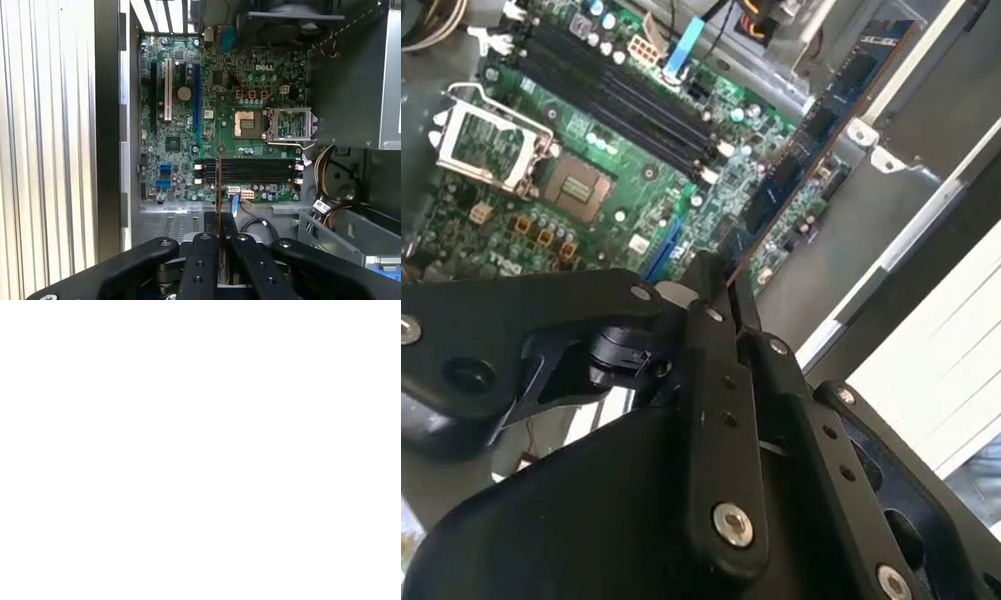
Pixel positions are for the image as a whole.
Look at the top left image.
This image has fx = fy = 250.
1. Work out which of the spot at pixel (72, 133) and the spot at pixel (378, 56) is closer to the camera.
The spot at pixel (378, 56).
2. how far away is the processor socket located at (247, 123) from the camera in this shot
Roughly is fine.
37 cm.
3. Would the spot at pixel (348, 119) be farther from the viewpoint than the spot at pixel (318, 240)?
No.
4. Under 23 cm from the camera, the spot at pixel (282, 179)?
No.
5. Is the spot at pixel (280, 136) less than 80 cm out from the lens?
Yes.
